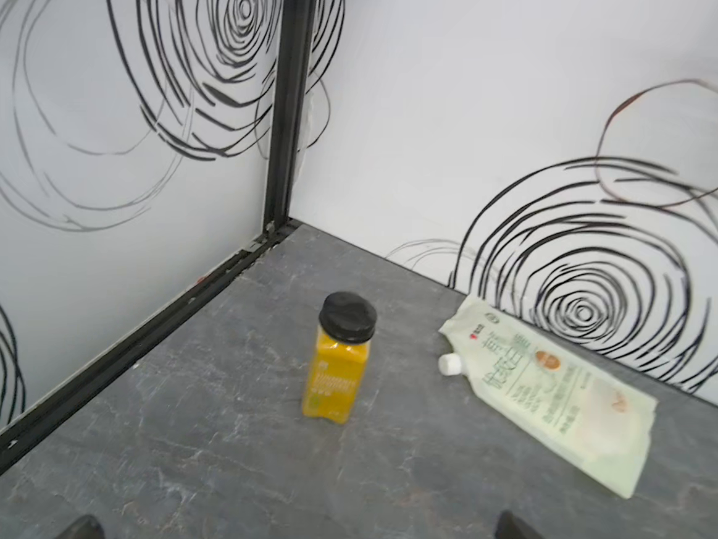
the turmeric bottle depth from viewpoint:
12.2 inches.
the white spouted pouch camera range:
15.8 inches.
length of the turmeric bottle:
4.2 inches.
